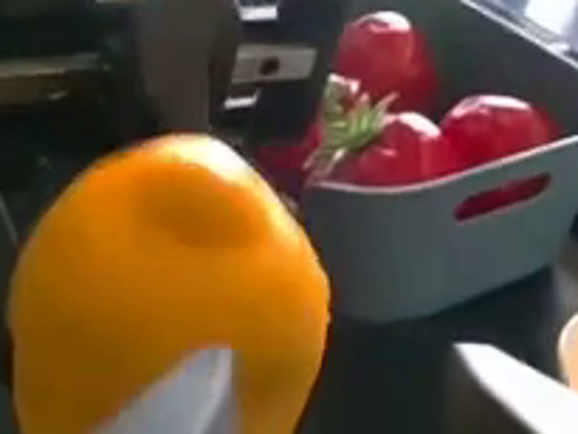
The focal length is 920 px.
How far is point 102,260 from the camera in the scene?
0.427ft

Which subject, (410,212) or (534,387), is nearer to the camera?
(534,387)

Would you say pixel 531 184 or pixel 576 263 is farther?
pixel 576 263

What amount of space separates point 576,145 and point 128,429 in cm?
30.6

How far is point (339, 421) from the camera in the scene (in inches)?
13.52

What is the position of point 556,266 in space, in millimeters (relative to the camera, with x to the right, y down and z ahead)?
(120, 22, 416)

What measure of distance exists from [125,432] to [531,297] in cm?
34.1

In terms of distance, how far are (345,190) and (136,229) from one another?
21.0 cm

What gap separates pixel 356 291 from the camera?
373mm

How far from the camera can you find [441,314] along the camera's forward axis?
39.1 cm

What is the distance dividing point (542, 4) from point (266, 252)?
2.743m

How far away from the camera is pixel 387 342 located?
1.241 feet

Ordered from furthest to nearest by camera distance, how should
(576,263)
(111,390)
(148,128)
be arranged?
(576,263) → (148,128) → (111,390)

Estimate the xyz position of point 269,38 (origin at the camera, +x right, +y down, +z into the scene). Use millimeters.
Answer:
(-5, -48, 247)

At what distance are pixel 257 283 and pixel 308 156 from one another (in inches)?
9.52

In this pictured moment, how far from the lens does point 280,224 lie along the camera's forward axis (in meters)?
0.138

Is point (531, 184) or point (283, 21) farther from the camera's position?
point (531, 184)

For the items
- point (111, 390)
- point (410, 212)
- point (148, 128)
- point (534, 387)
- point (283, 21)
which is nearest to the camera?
point (534, 387)

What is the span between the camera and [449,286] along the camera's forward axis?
0.378 metres

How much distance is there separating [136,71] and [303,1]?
0.183 ft

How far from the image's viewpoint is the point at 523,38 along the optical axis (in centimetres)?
42.5

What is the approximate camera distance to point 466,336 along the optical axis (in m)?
0.379

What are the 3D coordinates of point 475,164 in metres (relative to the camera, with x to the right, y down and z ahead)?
(0.075, -0.021, 0.375)
